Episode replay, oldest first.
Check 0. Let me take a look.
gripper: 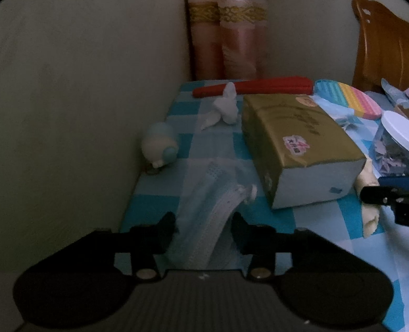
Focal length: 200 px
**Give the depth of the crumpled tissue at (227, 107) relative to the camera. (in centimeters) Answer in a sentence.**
Its depth is about 26.9 centimeters.

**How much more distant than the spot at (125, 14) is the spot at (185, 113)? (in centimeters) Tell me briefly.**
17.1 centimeters farther.

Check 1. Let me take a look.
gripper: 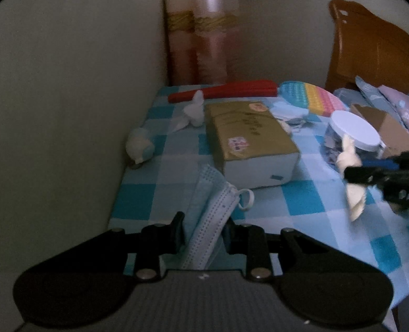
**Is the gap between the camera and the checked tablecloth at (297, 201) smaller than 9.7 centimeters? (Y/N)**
N

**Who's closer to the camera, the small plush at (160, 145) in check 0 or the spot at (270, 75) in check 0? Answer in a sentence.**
The small plush at (160, 145) in check 0 is nearer.

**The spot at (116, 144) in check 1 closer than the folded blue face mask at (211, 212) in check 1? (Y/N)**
N

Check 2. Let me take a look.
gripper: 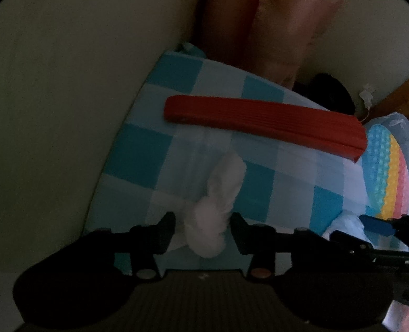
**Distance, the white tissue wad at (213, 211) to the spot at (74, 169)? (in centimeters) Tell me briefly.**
About 10.4 centimeters, straight-line.

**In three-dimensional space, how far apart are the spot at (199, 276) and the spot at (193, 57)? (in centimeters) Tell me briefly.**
~24.0 centimeters

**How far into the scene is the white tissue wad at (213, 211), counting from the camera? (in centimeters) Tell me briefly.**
Somewhere near 13.1 centimeters.

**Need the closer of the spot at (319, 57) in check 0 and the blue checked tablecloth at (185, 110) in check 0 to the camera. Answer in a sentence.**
The blue checked tablecloth at (185, 110) in check 0 is in front.

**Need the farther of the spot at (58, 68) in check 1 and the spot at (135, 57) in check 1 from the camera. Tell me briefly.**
The spot at (135, 57) in check 1.

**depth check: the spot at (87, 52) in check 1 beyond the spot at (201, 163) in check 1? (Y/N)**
N

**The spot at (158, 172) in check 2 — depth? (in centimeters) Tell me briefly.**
17.3 centimeters, roughly.

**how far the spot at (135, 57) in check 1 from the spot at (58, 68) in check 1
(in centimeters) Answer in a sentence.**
It's about 21.6 centimeters.

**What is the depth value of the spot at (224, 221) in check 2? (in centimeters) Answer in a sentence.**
It's roughly 13.3 centimeters from the lens.

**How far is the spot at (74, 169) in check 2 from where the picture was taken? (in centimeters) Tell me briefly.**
Roughly 11.7 centimeters from the viewpoint.

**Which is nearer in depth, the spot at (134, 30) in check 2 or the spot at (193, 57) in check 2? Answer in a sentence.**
It's the spot at (134, 30) in check 2.

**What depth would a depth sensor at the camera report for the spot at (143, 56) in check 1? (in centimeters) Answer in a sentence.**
The depth is 33.7 centimeters.

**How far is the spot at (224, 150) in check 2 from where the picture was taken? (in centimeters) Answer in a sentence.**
It's about 18.9 centimeters away.

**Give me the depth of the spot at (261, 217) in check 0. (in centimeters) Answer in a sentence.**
The depth is 16.4 centimeters.

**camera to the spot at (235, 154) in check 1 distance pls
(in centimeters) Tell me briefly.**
About 20.0 centimeters from the camera.

